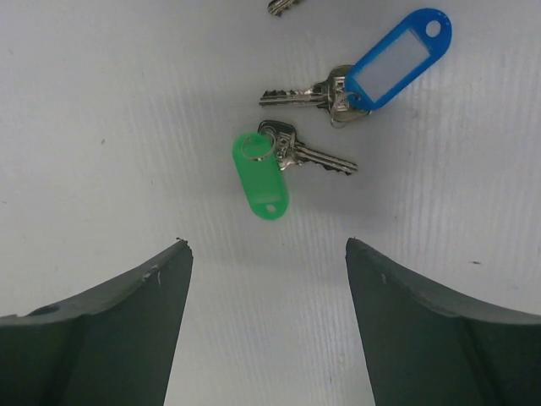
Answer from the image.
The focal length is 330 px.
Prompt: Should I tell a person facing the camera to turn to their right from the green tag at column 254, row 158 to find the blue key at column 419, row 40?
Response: No.

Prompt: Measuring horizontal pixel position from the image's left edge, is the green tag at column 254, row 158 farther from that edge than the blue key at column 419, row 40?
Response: No.

